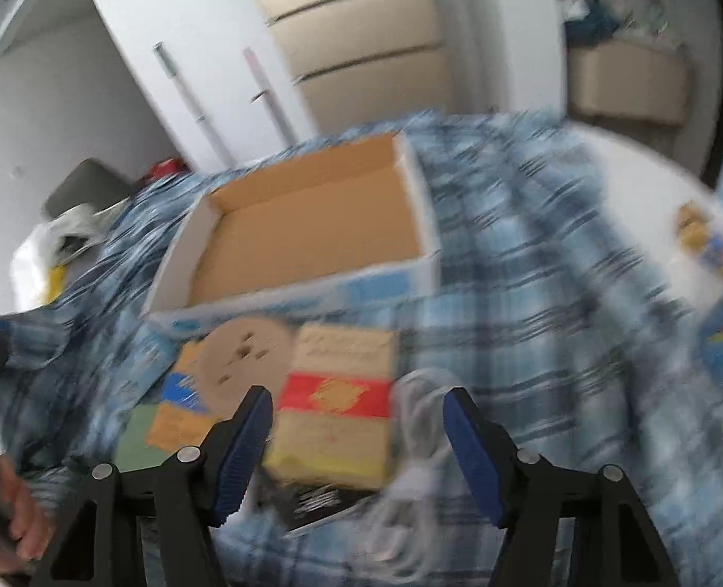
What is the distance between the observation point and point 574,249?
0.167m

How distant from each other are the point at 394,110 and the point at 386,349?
1.073 meters

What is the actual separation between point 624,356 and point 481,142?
24.4 centimetres

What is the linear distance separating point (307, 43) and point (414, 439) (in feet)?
3.662

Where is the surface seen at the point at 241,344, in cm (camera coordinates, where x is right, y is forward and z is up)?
(-8.1, 20.1, -3.4)

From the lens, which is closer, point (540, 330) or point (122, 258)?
point (540, 330)

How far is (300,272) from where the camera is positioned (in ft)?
0.863

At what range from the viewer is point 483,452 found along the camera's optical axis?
7.3 cm

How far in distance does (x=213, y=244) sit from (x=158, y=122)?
3.524m

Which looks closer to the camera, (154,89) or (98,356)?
(98,356)

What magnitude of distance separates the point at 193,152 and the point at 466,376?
197.7 centimetres

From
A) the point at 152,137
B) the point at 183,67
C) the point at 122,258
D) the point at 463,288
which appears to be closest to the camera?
the point at 463,288

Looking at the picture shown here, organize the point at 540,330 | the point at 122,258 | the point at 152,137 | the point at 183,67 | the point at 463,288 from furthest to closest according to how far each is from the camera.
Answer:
the point at 152,137
the point at 183,67
the point at 122,258
the point at 463,288
the point at 540,330

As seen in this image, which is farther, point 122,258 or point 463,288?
point 122,258

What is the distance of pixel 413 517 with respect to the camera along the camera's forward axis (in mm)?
134

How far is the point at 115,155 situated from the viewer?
2160mm

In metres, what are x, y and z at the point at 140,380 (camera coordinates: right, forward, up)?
(-0.186, 0.213, -0.071)

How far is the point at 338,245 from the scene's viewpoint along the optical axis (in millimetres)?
271

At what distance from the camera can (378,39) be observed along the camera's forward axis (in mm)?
780

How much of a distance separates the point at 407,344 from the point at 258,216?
0.231 metres

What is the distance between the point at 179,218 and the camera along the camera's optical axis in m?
0.371

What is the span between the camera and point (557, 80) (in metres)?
0.858

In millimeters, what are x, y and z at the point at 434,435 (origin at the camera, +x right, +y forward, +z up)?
(38, 150, -73)
